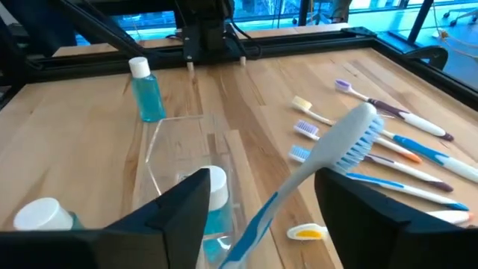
Input: Left or right: which way must the jaws travel to line up with the brush located at 417,122? Reply in plain English.
Output: To line up with the brush located at 417,122, the gripper must shift right.
Input: In the approach direction, what's the distance between the fingertips and the blue-and-white toothbrush located at 455,165? Reply in plain English.
Output: The along-axis distance from the fingertips to the blue-and-white toothbrush located at 455,165 works out to 147 millimetres.
Input: can u tell if the blue-and-white toothbrush located at 455,165 is left or right of gripper
Reply in plain English.
Output: To grasp the blue-and-white toothbrush located at 455,165, the jaws have to slide right.
Input: how far do I still have to push forward to be even with the brush located at 417,122
Reply in plain English.
Output: Projected onto the approach axis, the distance from the fingertips to the brush located at 417,122 comes to 224 millimetres.
Input: The gripper needs to line up with the blue-bristled white toothbrush located at 342,148; what side-to-side move does that take? Reply in plain English.
Output: To be in line with the blue-bristled white toothbrush located at 342,148, the fingertips should slide 31 millimetres right.
Input: How far into the scene is the blue-bristled white toothbrush located at 342,148, counting from the camera? Reply in plain English.
Output: The scene depth at the blue-bristled white toothbrush located at 342,148 is 101 millimetres.
Input: Shift needed to aim at the teal white-capped bottle located at 145,86, excluding any forward motion? Reply in plain English.
Output: For a straight-on approach to the teal white-capped bottle located at 145,86, shift the end effector 142 millimetres left and 3 millimetres up.
Input: From where this photo was taken, how far away is the teal white-capped bottle located at 145,86? Reply in plain English.
Output: The estimated depth of the teal white-capped bottle located at 145,86 from the camera is 319 millimetres.
